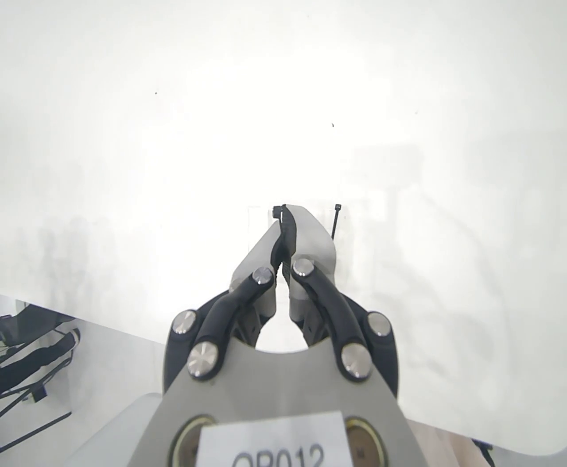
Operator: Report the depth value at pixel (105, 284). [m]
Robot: 0.328 meters
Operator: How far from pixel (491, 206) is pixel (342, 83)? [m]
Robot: 0.169 meters
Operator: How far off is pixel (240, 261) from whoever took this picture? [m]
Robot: 0.243 meters
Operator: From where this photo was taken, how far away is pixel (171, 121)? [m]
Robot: 0.261 meters
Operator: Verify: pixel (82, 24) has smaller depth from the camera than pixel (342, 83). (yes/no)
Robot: no
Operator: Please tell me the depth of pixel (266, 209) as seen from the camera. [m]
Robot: 0.228 meters
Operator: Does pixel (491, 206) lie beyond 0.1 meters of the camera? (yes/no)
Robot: yes
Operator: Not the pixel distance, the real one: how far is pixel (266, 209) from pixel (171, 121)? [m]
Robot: 0.179 meters
